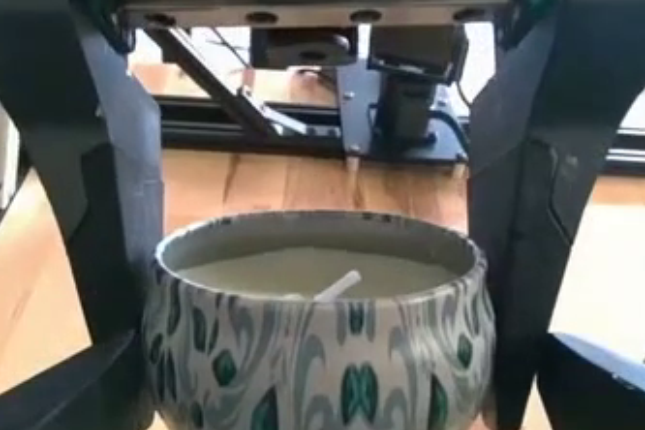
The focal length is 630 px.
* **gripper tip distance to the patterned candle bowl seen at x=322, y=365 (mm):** 24
